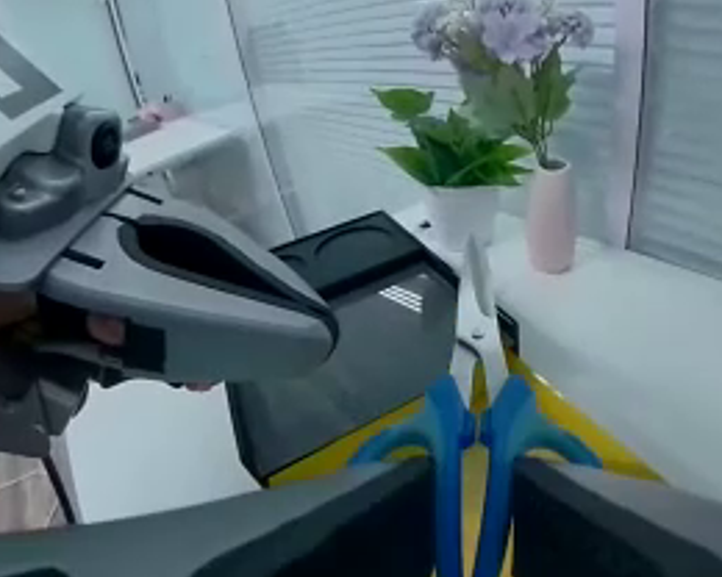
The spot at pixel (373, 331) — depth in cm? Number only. 34.9
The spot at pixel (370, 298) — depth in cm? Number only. 38.2
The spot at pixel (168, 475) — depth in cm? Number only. 35.3
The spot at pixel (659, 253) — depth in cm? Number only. 42.1
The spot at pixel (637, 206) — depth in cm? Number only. 41.8
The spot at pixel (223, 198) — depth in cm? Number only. 204.6
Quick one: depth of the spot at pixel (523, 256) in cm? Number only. 48.4
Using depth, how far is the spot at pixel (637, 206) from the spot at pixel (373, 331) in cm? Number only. 34.8
